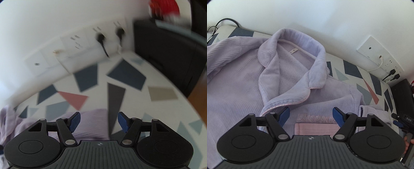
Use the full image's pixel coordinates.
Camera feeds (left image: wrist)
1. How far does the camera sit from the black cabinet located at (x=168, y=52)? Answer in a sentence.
Seen from the camera, the black cabinet located at (x=168, y=52) lies at a depth of 21.9 cm.
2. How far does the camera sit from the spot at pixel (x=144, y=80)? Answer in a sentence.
Seen from the camera, the spot at pixel (x=144, y=80) lies at a depth of 26.1 cm.
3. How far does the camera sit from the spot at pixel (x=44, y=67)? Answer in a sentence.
Seen from the camera, the spot at pixel (x=44, y=67) lies at a depth of 31.9 cm.
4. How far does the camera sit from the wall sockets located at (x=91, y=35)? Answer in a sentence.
Seen from the camera, the wall sockets located at (x=91, y=35) lies at a depth of 30.8 cm.
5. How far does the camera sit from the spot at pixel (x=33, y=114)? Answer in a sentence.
Seen from the camera, the spot at pixel (x=33, y=114) lies at a depth of 29.6 cm.
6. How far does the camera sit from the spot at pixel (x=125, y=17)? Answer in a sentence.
Seen from the camera, the spot at pixel (x=125, y=17) lies at a depth of 29.1 cm.
